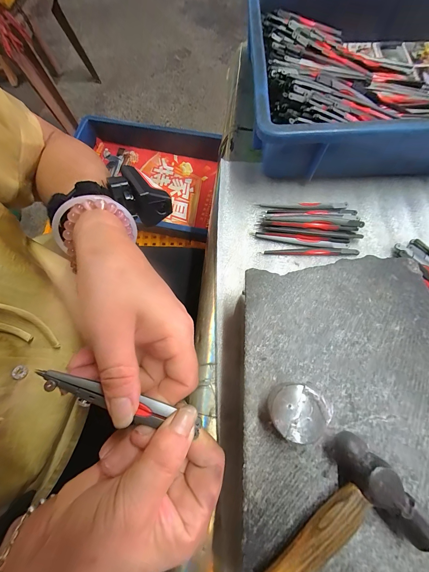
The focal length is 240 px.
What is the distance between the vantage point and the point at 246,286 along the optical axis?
0.668 feet

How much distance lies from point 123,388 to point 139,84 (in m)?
1.502

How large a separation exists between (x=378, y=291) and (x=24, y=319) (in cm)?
31.4

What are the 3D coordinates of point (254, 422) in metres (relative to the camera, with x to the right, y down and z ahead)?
(0.028, 0.097, 0.170)

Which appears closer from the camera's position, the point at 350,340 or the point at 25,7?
the point at 350,340

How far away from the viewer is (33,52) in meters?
0.804

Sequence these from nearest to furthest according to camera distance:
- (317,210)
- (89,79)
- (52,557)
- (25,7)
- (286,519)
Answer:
(52,557) < (286,519) < (317,210) < (25,7) < (89,79)

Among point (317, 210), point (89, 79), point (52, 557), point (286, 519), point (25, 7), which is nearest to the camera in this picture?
point (52, 557)

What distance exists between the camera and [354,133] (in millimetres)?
228

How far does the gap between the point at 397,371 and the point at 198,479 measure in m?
0.157

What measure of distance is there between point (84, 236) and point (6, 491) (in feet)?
0.764

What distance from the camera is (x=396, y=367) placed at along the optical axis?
0.581 ft

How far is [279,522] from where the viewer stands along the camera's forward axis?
0.500 feet

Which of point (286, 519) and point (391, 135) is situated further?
point (391, 135)

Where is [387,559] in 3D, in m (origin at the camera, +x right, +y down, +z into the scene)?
(0.103, 0.164, 0.144)

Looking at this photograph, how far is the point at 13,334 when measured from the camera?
220mm

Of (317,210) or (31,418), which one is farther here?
(317,210)

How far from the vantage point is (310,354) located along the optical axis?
183 mm

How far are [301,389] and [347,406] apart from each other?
0.044 m

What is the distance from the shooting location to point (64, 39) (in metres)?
1.287

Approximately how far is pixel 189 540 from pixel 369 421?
135 mm

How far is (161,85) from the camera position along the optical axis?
116.4 centimetres

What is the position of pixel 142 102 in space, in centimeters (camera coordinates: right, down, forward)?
(-33.6, -85.0, 111.6)
